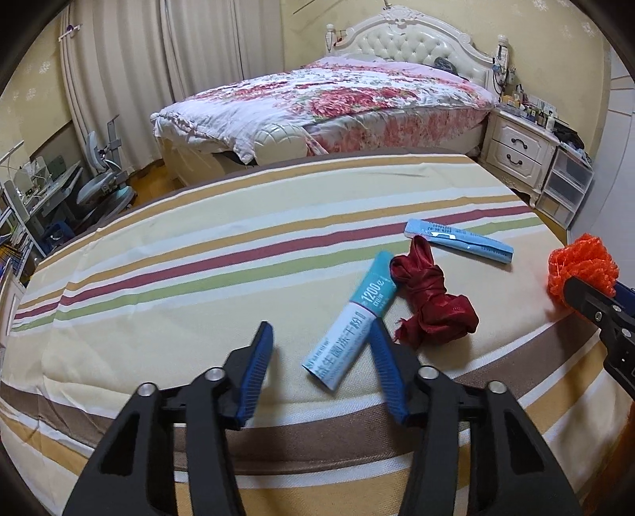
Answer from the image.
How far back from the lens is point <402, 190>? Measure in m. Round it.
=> The estimated depth of point <402, 190> from the camera is 0.21 m.
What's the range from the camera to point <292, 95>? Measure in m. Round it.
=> Looking through the camera, point <292, 95> is about 0.52 m away.
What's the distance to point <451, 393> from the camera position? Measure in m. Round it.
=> The image puts point <451, 393> at a depth of 0.06 m.
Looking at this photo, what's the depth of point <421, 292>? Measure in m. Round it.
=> Seen from the camera, point <421, 292> lies at a depth of 0.12 m.
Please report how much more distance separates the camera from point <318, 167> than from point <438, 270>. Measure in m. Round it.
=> The range offset of point <318, 167> beyond point <438, 270> is 0.13 m.
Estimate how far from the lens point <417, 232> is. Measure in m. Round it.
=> In this image, the depth of point <417, 232> is roughly 0.17 m.
